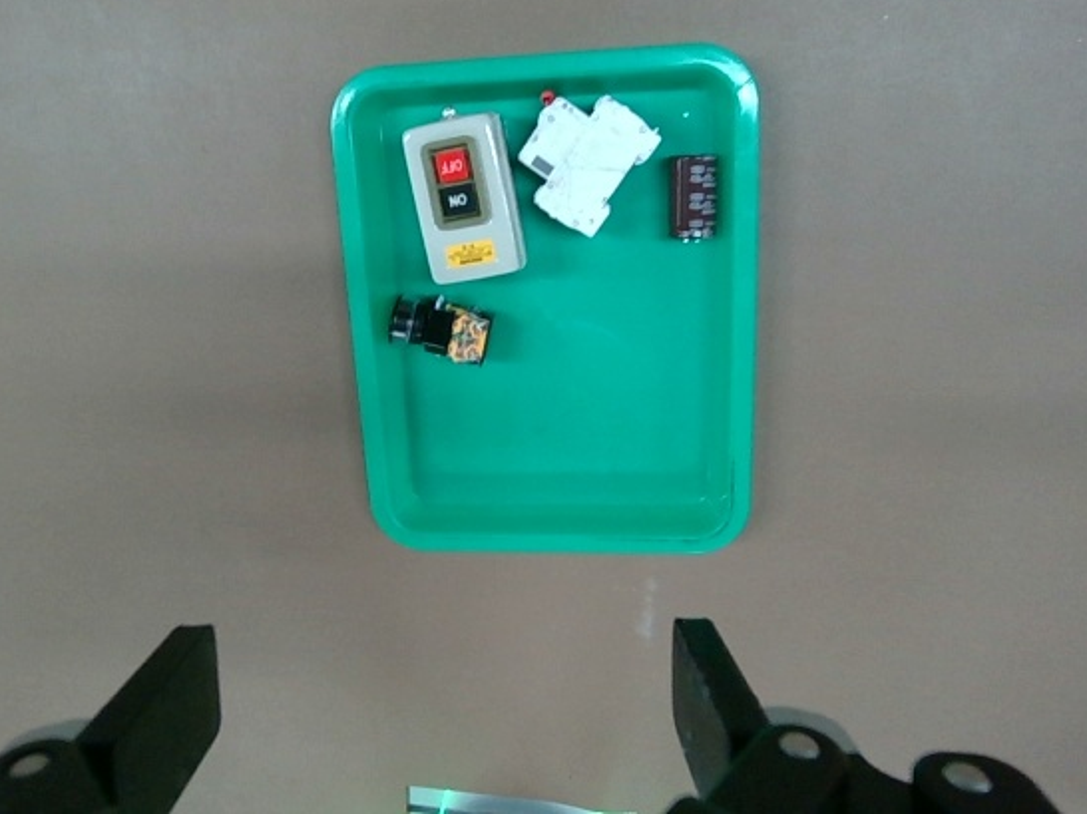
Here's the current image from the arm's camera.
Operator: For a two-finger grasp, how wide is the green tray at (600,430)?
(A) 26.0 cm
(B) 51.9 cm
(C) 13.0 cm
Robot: A
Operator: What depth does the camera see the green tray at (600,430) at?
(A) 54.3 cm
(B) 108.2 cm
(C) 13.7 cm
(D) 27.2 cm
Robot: A
